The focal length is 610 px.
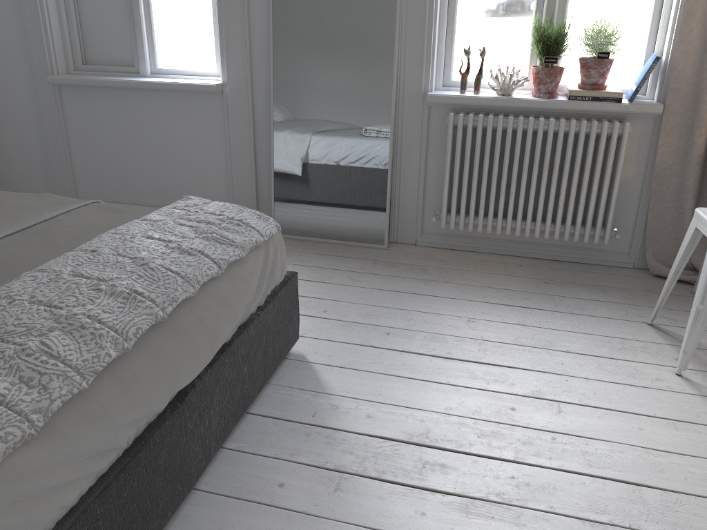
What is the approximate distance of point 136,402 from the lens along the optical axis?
1.26 m

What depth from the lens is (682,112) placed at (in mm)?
2766

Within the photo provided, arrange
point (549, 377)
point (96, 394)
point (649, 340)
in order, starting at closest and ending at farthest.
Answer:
point (96, 394) < point (549, 377) < point (649, 340)

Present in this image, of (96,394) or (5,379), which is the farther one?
(96,394)

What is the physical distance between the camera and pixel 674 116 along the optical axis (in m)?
2.78

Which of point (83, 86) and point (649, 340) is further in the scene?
point (83, 86)

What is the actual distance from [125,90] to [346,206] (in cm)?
148

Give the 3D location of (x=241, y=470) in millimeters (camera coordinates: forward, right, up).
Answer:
(1714, -312, -581)

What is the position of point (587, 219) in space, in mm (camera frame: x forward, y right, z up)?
(3001, 1149, 215)

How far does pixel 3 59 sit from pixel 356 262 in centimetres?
251

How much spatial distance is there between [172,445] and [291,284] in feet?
2.71

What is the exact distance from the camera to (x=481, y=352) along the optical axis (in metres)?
2.33

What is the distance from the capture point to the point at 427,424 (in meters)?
1.91

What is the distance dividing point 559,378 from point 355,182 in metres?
1.56

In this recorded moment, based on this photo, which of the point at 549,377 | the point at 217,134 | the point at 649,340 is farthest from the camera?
the point at 217,134

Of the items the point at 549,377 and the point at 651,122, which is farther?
the point at 651,122

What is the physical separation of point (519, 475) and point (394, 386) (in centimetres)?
54

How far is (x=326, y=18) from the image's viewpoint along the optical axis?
306cm

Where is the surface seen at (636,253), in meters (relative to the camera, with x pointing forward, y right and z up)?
(3.11, 1.44, 0.05)

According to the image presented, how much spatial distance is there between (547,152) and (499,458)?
167 centimetres

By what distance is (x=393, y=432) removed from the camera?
188cm

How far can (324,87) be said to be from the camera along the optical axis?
3.16 meters

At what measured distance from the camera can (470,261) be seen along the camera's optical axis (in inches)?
125
